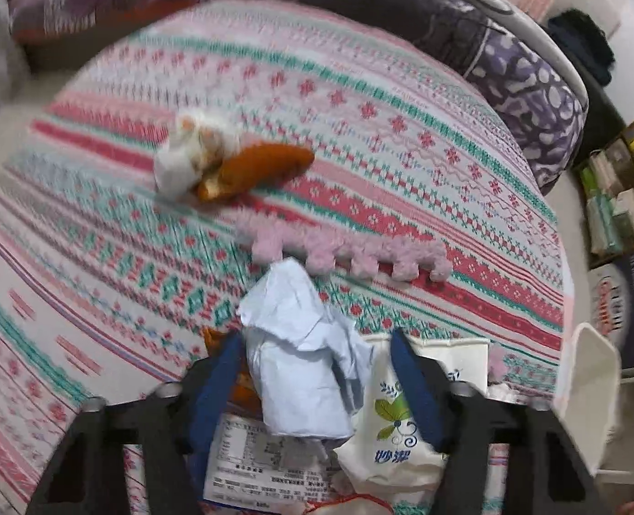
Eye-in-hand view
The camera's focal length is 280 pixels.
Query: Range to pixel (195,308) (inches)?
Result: about 5.8 inches
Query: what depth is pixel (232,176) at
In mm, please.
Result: about 163 millimeters
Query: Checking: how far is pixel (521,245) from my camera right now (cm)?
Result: about 21.6 centimeters
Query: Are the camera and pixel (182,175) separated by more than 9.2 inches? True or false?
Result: false
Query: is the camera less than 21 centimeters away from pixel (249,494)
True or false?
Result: true
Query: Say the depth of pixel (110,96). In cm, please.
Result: about 17.9 centimeters
